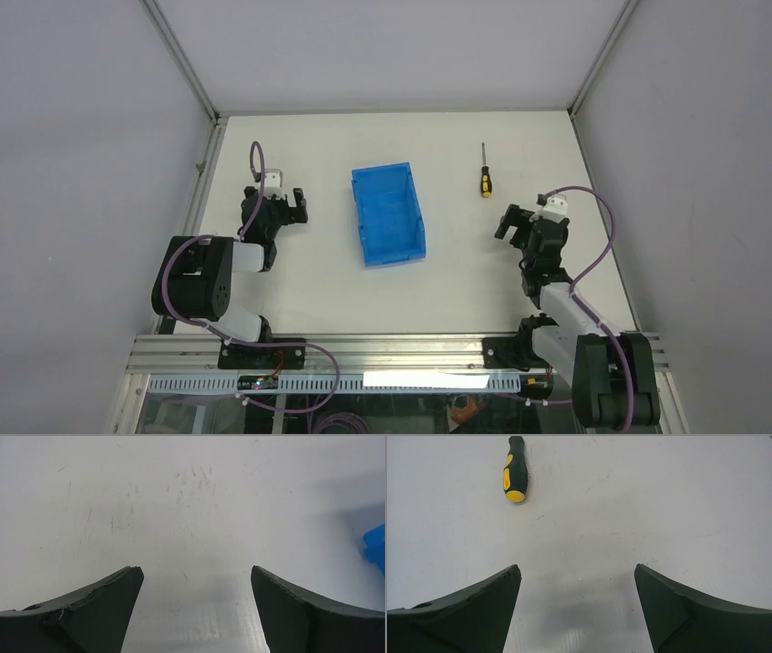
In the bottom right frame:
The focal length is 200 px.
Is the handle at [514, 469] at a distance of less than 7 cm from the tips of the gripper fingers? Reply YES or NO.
NO
